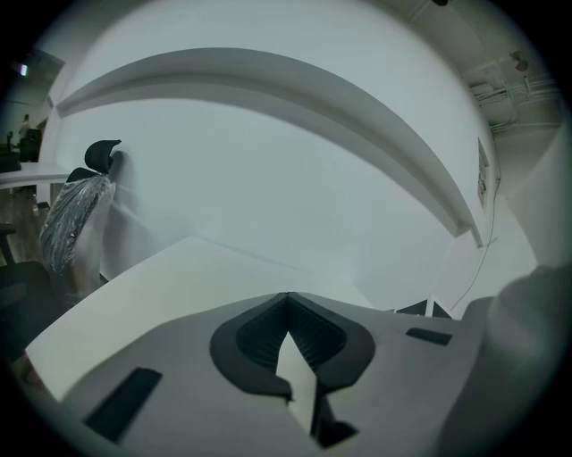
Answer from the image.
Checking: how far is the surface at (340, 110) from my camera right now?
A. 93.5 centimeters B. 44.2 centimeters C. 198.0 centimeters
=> B
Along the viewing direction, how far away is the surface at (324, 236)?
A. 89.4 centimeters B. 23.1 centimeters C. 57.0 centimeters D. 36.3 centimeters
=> C
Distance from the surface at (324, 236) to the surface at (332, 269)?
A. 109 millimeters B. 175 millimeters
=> B
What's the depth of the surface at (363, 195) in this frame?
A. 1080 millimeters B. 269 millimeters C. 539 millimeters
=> C
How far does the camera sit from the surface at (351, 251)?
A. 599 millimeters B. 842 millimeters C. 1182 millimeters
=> A
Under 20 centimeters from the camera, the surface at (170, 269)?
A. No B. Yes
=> A
